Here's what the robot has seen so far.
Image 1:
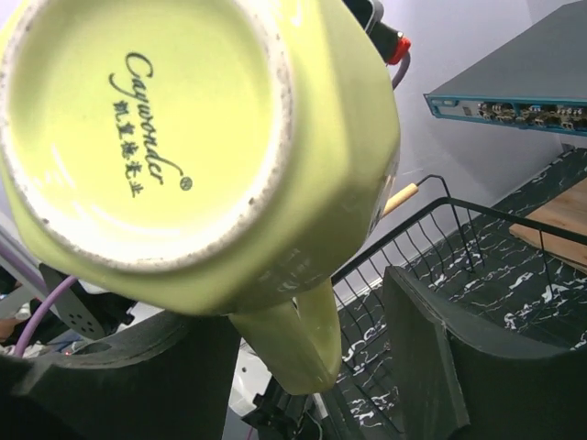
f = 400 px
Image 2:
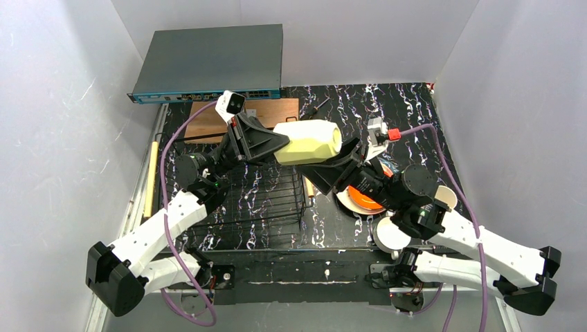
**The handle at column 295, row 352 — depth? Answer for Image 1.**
0.117 meters or so.

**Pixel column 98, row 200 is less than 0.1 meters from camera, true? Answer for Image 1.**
Yep.

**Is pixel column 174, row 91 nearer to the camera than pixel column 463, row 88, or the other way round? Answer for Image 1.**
Pixel column 174, row 91 is the nearer one.

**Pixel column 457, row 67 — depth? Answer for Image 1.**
Roughly 0.766 meters.

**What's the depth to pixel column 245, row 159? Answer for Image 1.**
The camera is 0.067 meters from pixel column 245, row 159.

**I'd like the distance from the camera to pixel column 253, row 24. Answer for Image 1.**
Maybe 0.063 meters.

